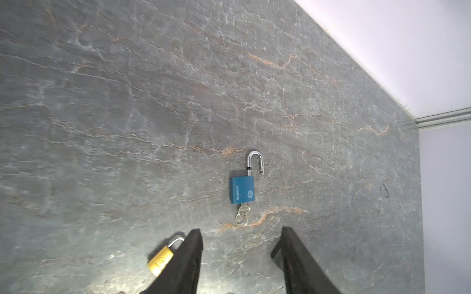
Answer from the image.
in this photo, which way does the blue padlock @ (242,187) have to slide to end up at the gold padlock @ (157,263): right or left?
Left

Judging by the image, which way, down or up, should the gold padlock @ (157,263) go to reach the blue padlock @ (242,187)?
Up

